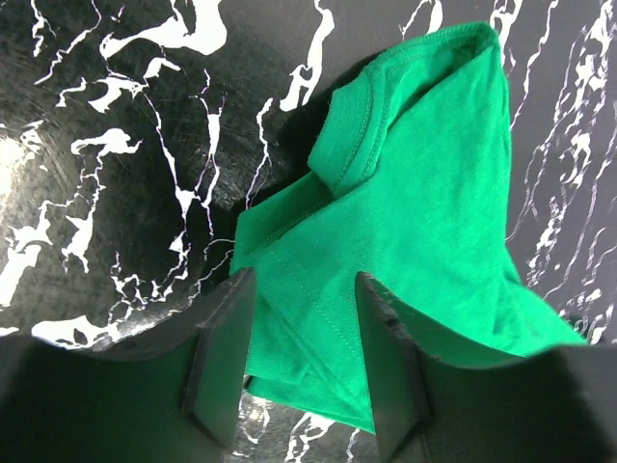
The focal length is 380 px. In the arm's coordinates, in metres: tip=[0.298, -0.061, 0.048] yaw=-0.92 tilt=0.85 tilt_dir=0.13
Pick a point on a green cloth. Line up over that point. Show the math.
Green cloth: pixel (401, 200)
Going straight down, the gripper lands at: (290, 275)
Gap right in the picture ≈ 0.059 m
Gap up in the picture ≈ 0.032 m
Picture right, in the arm's axes = (cos(yaw), sin(yaw)) = (cos(-0.92), sin(-0.92)) = (0.606, -0.796)
Picture up, in the arm's axes = (-sin(yaw), cos(yaw)) = (0.796, 0.606)
Move = gap right · picture right + gap up · picture up = 0.059 · (0.606, -0.796) + 0.032 · (0.796, 0.606) = (0.061, -0.028) m
New position = tip + move = (0.298, -0.061) + (0.061, -0.028) = (0.359, -0.089) m
Length of the move = √(0.061² + (-0.028)²) = 0.067 m
Lined up to begin with (within 0.02 m)? 0.067 ≥ 0.02, so no
